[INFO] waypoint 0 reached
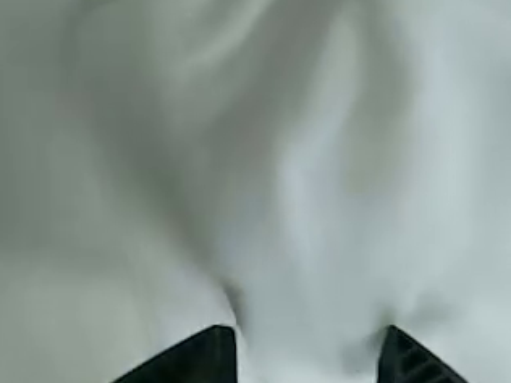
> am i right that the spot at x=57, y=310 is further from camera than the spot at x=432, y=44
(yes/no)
yes
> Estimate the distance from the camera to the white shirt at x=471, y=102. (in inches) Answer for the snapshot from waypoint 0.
About 4.7 in.
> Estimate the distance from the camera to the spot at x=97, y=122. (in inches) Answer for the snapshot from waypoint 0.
5.0 in from the camera.
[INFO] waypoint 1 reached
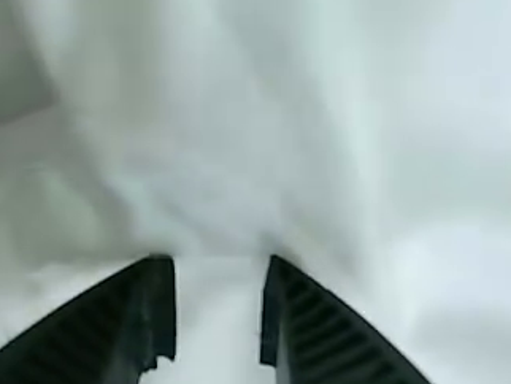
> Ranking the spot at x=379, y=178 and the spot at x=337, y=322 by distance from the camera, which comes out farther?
The spot at x=379, y=178 sits farther back.
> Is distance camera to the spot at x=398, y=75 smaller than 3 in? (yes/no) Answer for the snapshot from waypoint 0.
no
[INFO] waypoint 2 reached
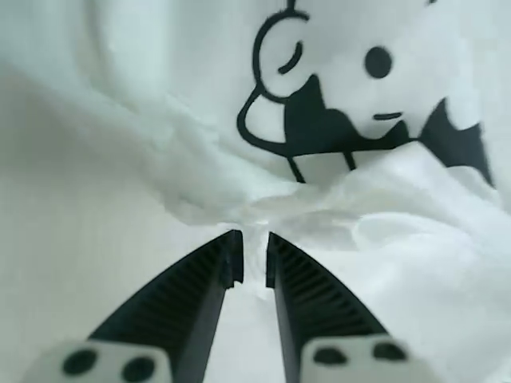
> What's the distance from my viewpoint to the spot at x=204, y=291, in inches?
The spot at x=204, y=291 sits about 4.0 in away.
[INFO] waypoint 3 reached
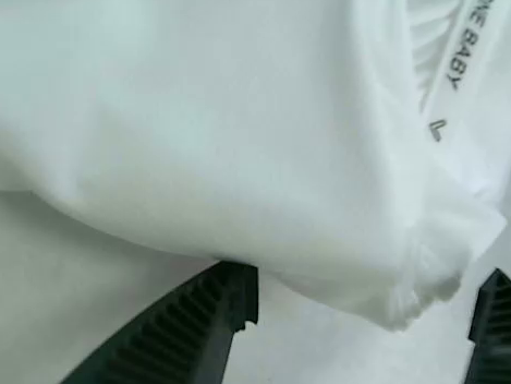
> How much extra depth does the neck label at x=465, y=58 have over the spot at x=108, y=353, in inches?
The neck label at x=465, y=58 sits 1.4 in further back.
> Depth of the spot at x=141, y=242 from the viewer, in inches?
Approximately 5.5 in.
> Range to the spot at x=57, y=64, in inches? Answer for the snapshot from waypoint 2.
5.1 in, roughly.
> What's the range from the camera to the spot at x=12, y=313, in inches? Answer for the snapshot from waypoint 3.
Close to 5.4 in.
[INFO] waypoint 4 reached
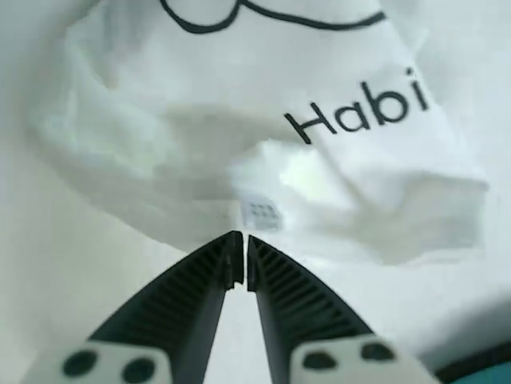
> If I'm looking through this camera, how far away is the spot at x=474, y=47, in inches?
The depth is 6.3 in.
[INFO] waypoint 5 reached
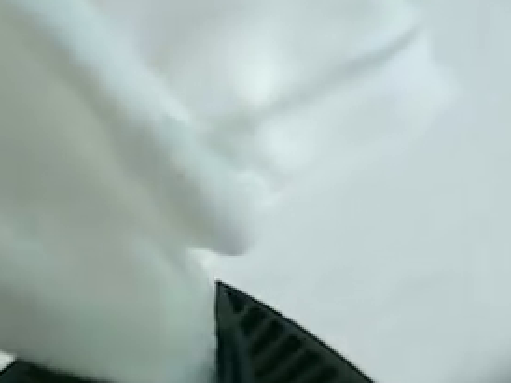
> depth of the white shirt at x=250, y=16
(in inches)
Close to 7.4 in.
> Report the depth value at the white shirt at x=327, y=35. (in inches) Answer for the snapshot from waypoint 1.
5.2 in, roughly.
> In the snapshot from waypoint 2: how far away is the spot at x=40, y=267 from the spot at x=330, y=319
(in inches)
About 5.7 in apart.
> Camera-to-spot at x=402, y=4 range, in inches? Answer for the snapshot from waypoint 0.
4.5 in or so.
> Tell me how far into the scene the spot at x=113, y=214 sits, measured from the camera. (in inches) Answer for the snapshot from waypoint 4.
Around 7.7 in.
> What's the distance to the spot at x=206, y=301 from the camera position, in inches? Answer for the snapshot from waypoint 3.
4.8 in, roughly.
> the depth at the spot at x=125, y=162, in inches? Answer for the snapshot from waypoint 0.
That's 5.1 in.
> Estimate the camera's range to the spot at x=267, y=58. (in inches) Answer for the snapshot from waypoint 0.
Around 4.7 in.
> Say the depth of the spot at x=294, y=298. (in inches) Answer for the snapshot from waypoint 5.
Depth: 8.2 in.
